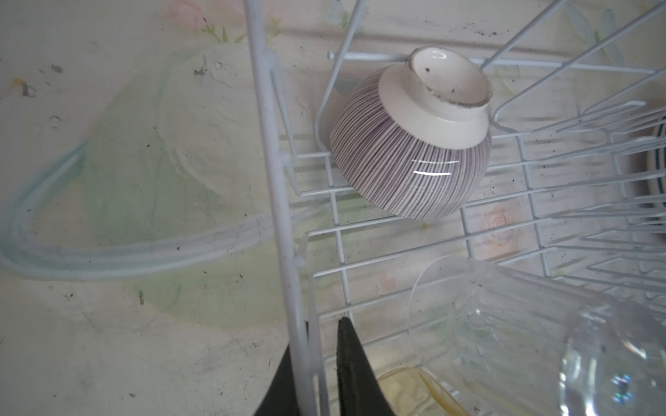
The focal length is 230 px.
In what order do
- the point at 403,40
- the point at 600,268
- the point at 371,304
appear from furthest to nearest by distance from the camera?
the point at 600,268 → the point at 403,40 → the point at 371,304

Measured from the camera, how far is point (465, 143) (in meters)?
0.14

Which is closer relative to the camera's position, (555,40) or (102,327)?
(102,327)

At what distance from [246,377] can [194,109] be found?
17.6 centimetres

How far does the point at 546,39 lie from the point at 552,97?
6.9 centimetres

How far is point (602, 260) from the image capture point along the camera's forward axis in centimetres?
27.0

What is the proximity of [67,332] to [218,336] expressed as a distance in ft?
0.27

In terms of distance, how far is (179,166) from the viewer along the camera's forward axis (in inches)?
6.27

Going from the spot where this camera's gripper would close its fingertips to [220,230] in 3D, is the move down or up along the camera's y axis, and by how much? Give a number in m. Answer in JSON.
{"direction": "up", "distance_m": 0.031}

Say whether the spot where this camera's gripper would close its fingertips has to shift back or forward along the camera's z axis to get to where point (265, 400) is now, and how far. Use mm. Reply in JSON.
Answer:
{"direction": "back", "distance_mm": 33}

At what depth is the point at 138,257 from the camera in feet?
0.48

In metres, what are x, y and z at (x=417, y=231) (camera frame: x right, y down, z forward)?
(0.082, 0.025, 0.205)

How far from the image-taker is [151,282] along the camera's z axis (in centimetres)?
14.8

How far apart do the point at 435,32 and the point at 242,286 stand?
0.28 m

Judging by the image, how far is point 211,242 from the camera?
16.0 cm

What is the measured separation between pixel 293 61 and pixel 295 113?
0.136ft

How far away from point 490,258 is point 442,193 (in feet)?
0.44

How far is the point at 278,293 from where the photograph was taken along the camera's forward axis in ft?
0.55

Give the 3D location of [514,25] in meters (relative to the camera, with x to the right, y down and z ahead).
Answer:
(0.220, -0.188, 0.269)

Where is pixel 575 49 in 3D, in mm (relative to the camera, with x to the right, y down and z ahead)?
(320, -178, 297)

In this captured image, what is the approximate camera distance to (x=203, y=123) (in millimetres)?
166

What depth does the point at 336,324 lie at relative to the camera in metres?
0.18

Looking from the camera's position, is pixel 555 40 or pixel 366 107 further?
pixel 555 40

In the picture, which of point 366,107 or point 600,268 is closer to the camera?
point 366,107

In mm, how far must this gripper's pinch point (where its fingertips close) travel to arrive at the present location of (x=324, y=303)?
86

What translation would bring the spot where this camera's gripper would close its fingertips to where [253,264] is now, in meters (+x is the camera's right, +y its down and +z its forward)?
(-0.050, -0.008, 0.072)

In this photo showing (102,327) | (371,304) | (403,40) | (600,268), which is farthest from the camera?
(600,268)
